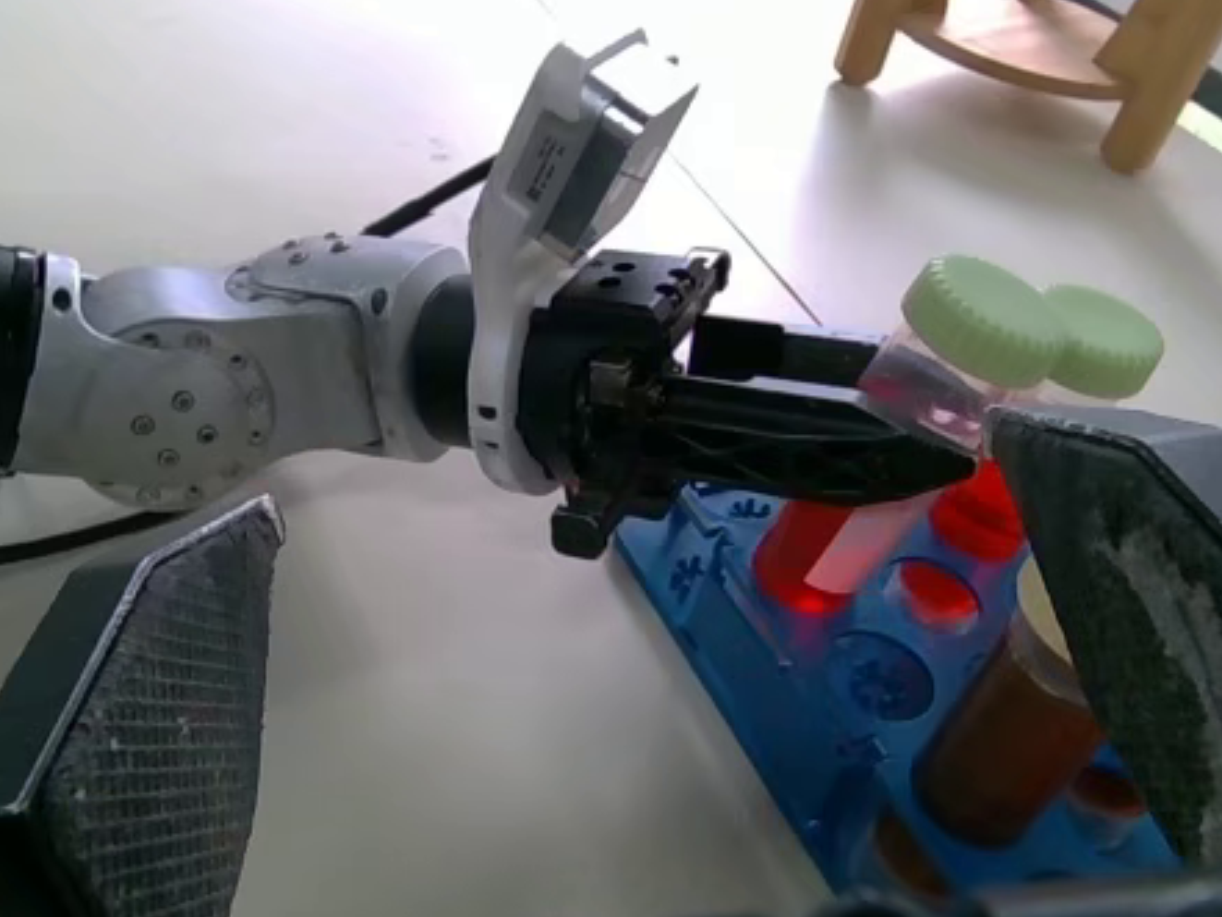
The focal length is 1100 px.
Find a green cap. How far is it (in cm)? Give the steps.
Location: (973, 311)
Edge pixels: (919, 278), (1050, 365)
Span in the image = √((1050 − 919)² + (365 − 278)²) = 157 px
Physical span ≈ 3.2 cm
Depth = focal length × physical span ÷ span in the image = 1100 × 3.2 ÷ 157 = 22.4 cm
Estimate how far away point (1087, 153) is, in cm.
68.0
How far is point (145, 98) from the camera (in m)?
0.496
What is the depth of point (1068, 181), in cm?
64.8
